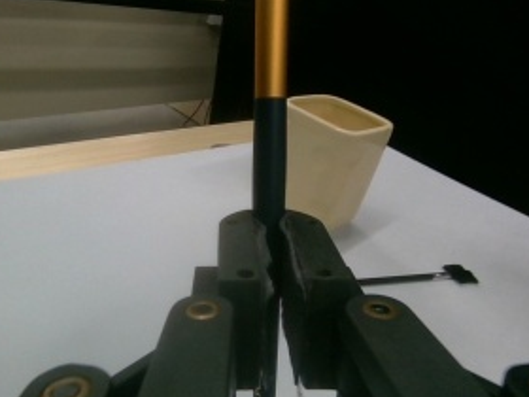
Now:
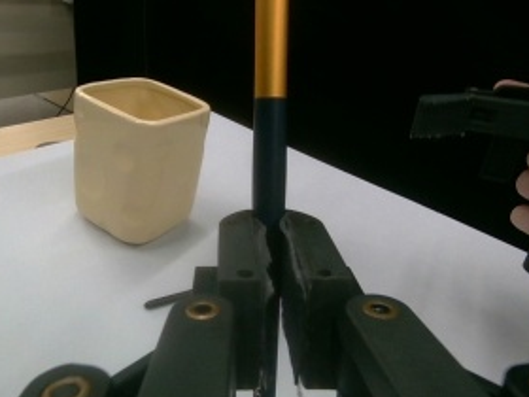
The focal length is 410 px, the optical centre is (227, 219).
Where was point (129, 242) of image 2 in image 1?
hidden
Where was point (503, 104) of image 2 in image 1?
moved
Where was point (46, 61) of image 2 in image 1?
[183, 75]
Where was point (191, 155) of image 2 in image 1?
[371, 164]
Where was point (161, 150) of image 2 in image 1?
[353, 156]
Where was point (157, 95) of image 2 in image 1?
[339, 110]
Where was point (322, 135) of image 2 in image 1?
[454, 162]
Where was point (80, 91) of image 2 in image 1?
[288, 103]
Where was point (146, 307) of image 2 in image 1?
hidden
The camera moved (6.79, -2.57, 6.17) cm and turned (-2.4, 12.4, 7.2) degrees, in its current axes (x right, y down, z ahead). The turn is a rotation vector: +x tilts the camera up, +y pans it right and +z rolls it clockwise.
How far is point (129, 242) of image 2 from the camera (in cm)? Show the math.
Match in image 1: hidden, so can't triangulate
Depth by eye ~ 33.0 cm
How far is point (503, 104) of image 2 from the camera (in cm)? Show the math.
Match in image 1: it moved, so can't triangulate
Depth by eye ~ 23.0 cm
